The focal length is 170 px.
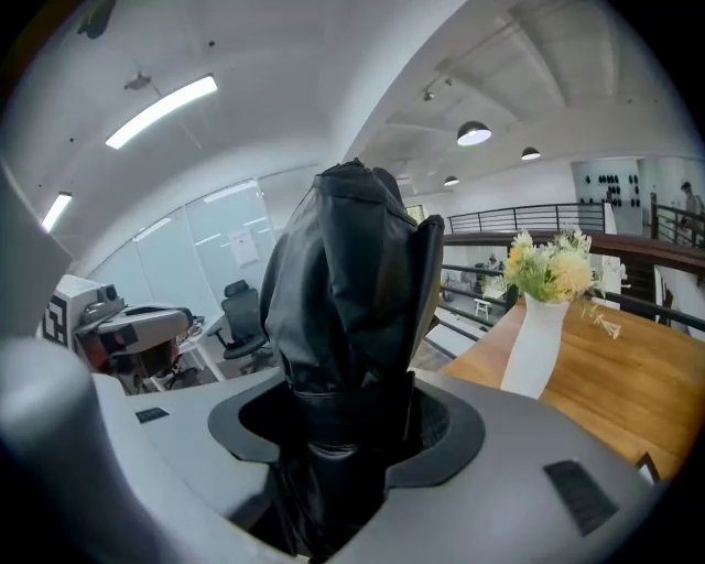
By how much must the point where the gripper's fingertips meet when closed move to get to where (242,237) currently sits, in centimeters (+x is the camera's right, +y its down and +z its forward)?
(-142.5, -63.6, 179.3)

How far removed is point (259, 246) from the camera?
200.7 centimetres

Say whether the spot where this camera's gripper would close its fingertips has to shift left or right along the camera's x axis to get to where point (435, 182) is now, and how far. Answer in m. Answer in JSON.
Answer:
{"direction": "right", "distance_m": 2.889}

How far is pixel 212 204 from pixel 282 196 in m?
0.968

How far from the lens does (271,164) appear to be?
184.9 cm

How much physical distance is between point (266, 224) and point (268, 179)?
65.8 centimetres

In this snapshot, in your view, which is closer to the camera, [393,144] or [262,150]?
[262,150]

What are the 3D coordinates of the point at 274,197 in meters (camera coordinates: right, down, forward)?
(-1.112, -1.200, 2.094)

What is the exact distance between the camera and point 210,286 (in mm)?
1808

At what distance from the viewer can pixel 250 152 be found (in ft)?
5.566

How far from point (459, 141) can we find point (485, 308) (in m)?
4.795

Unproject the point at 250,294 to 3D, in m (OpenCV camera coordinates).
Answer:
(-1.263, 0.153, 1.863)

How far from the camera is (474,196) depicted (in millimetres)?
5411

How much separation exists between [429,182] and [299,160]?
4.755 meters

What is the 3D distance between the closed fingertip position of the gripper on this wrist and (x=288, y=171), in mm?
2582

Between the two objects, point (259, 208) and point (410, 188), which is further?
point (410, 188)

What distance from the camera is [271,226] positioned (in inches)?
80.24

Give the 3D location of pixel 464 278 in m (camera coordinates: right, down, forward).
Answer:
(5.251, -0.194, 7.064)

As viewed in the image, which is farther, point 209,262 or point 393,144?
point 393,144

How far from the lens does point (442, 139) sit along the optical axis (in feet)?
11.857

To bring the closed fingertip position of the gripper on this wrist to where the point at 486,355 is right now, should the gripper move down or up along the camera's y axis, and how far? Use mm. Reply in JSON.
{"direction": "down", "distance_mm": 146}

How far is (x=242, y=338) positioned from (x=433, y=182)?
261.44 inches

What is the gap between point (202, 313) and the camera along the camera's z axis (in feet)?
5.853

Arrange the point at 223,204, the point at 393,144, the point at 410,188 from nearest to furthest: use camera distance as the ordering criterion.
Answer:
the point at 223,204 < the point at 393,144 < the point at 410,188

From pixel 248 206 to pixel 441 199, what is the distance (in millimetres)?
7842

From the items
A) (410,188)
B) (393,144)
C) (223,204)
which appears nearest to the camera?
(223,204)

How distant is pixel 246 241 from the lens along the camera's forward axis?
6.325ft
